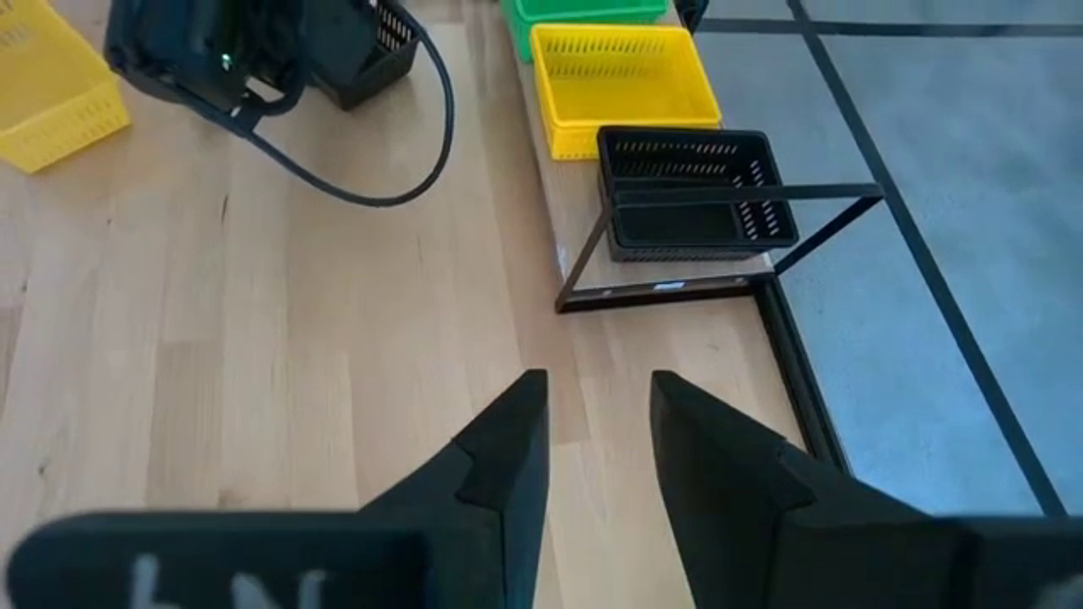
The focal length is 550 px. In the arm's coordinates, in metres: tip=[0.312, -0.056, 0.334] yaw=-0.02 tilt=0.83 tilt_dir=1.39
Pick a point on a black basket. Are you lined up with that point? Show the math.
Black basket: pixel (670, 168)
Spot straight below the gripper: (473, 523)
Gap right in the picture ~ 0.160 m
Gap up in the picture ~ 0.304 m
Picture right, in the arm's axes = (cos(yaw), sin(yaw)) = (cos(-0.02), sin(-0.02)) = (1.000, -0.020)
Picture up, in the arm's axes = (-sin(yaw), cos(yaw)) = (0.020, 1.000)
Move = gap right * picture right + gap up * picture up = 0.160 * (1.000, -0.020) + 0.304 * (0.020, 1.000) = (0.166, 0.301) m
Target = tip + move = (0.312, -0.056) + (0.166, 0.301) = (0.478, 0.245) m
Distance to move = sqrt(0.166**2 + 0.301**2) = 0.344 m
Lined up (within 0.02 m)? 0.344 >= 0.02, so no
